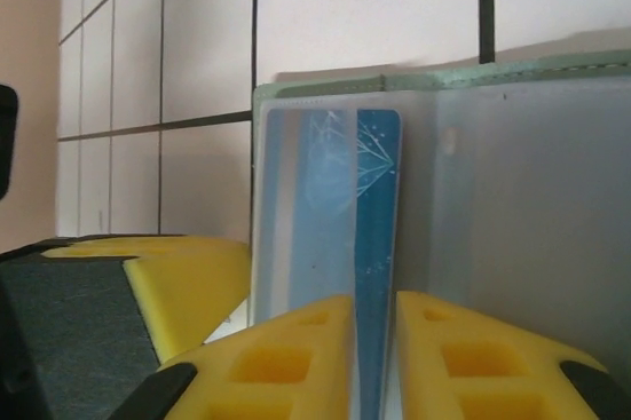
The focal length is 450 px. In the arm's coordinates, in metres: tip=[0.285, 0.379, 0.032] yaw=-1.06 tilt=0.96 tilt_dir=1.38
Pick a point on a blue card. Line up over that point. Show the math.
Blue card: pixel (378, 203)
Where the gripper would land: (436, 301)
Error right in the picture ≈ -0.007 m
Error up in the picture ≈ 0.023 m
Picture right, in the arm's axes = (cos(yaw), sin(yaw)) = (cos(-1.06), sin(-1.06)) = (0.489, -0.872)
Picture up, in the arm's axes = (-sin(yaw), cos(yaw)) = (0.872, 0.489)
Move = error right * picture right + error up * picture up = -0.007 * (0.489, -0.872) + 0.023 * (0.872, 0.489) = (0.017, 0.017) m
Goal = tip + move = (0.285, 0.379) + (0.017, 0.017) = (0.302, 0.396) m
Length of the move = sqrt(0.017^2 + 0.017^2) = 0.024 m
Lined up before moving (within 0.02 m)? 0.024 >= 0.02, so no
